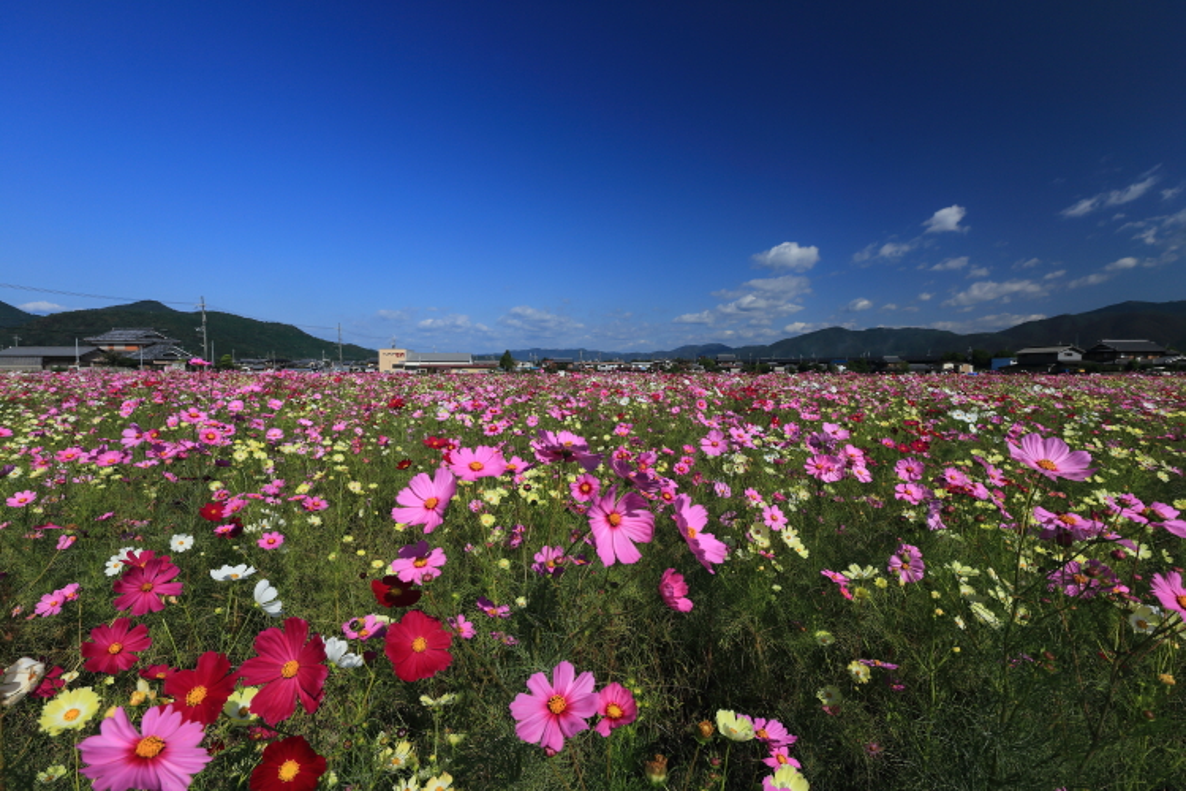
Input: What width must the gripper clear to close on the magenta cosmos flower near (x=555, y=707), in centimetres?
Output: 7 cm
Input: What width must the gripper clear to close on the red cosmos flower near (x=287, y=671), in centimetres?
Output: 8 cm
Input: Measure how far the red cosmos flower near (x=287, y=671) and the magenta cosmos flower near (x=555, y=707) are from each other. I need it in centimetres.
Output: 19 cm
